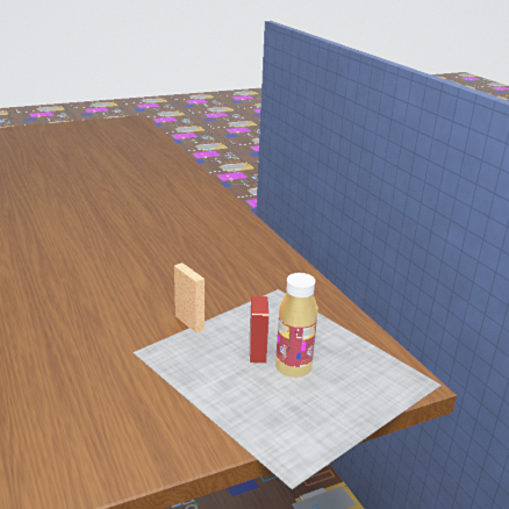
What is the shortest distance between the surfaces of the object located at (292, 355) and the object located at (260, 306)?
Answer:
0.4 inches
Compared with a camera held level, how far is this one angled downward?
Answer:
28°
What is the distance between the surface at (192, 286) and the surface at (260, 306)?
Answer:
3.7 inches
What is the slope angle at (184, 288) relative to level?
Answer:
90°
